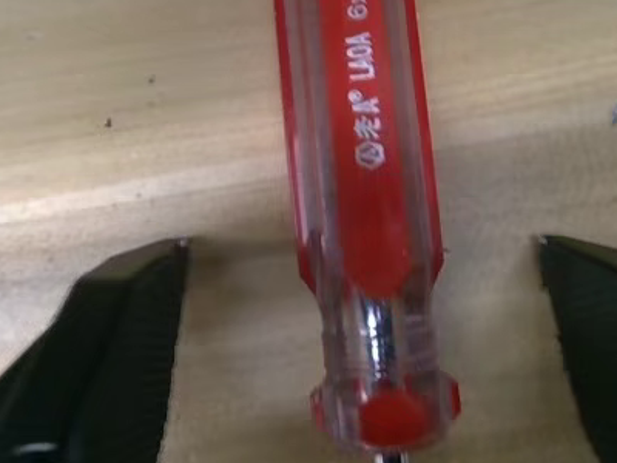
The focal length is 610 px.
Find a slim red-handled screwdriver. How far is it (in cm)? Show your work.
Location: (369, 244)
Endpoints: (296, 231), (439, 217)
Apparent size = √((439 - 296)² + (231 - 217)²) = 144 px
Actual size ≈ 2.2 cm
Distance = focal length × actual size / apparent size = 610 × 2.2 / 144 = 9.3 cm
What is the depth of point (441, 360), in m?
0.10
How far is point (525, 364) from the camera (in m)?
0.10
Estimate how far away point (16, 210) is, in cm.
10.5
